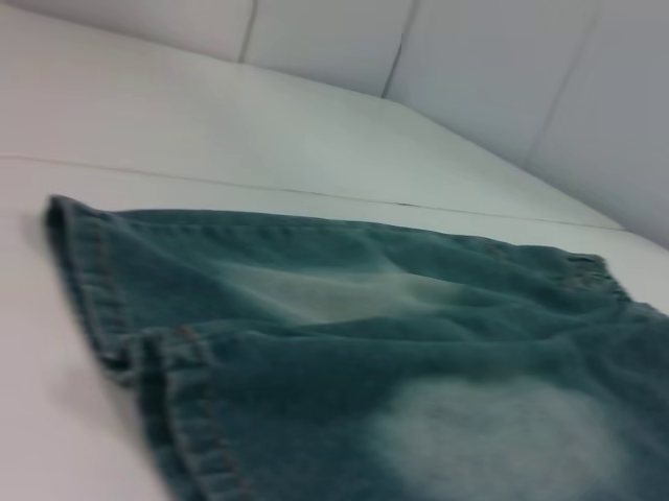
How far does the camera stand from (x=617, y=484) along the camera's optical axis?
0.32 m

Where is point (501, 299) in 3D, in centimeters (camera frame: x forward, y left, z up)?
(47.9, -13.0, -3.4)

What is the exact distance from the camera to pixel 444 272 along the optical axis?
1.673ft

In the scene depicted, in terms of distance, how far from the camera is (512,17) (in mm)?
1208

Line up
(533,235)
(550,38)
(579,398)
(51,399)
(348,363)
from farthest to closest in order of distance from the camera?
(550,38) → (533,235) → (579,398) → (348,363) → (51,399)

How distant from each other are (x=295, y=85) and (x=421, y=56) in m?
0.34

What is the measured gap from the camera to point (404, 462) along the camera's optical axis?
10.92 inches

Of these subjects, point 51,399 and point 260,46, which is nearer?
point 51,399

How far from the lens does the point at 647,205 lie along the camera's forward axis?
100.0 cm

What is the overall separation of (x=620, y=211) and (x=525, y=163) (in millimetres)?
204

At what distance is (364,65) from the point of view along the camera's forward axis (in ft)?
4.37

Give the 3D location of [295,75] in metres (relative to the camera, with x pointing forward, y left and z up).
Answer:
(1.255, 0.064, 0.352)

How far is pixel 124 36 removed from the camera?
3.432 feet

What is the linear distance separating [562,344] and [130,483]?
28.9 cm

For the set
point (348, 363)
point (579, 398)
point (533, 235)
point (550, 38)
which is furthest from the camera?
point (550, 38)

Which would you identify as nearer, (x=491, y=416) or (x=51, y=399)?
(x=51, y=399)

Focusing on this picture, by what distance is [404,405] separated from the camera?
0.31 metres

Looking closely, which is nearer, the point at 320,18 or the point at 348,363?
the point at 348,363

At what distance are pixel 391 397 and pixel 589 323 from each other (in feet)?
0.71

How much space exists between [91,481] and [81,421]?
0.03 meters

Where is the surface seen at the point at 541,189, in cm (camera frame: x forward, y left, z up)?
(103.1, -34.5, 10.4)

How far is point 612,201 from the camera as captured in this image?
104.5cm

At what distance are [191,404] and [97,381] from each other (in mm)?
46
